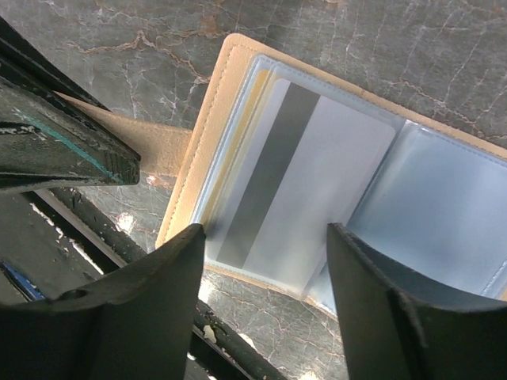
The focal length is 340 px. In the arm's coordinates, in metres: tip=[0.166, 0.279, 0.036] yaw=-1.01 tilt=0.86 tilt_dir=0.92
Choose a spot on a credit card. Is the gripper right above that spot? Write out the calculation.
Credit card: at (291, 174)
Spot straight below the gripper: (268, 229)
Gap right in the picture ≈ 0.010 m
Gap up in the picture ≈ 0.024 m
Picture right, in the arm's axes = (cos(yaw), sin(yaw)) = (cos(-1.01), sin(-1.01)) = (0.532, -0.847)
Picture up, in the arm's axes = (-sin(yaw), cos(yaw)) = (0.847, 0.532)
Move = gap right · picture right + gap up · picture up = 0.010 · (0.532, -0.847) + 0.024 · (0.847, 0.532) = (0.026, 0.004) m
Goal = tip + move = (0.166, 0.279) + (0.026, 0.004) = (0.192, 0.283) m
Length of the move = √(0.026² + 0.004²) = 0.026 m
Lined up (within 0.02 m)? 0.026 ≥ 0.02, so no
